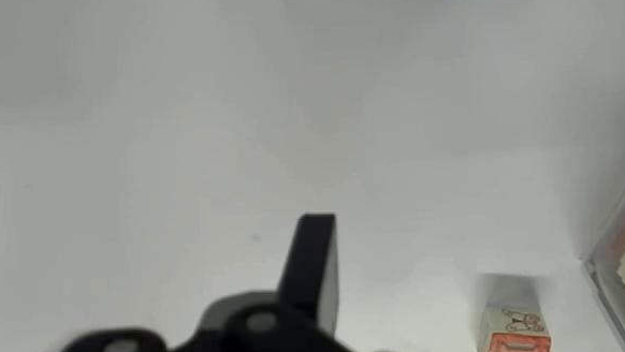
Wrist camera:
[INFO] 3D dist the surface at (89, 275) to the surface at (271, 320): 33 cm.
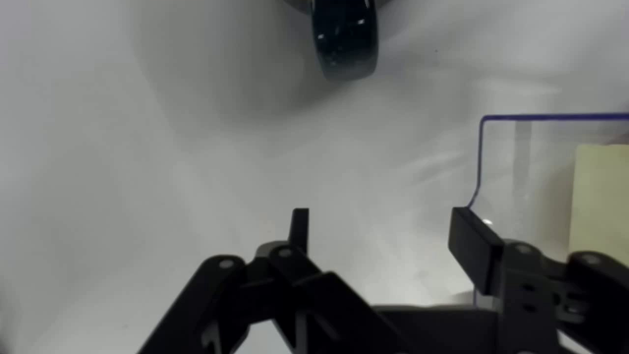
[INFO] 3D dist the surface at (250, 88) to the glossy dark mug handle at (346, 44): 10 cm.
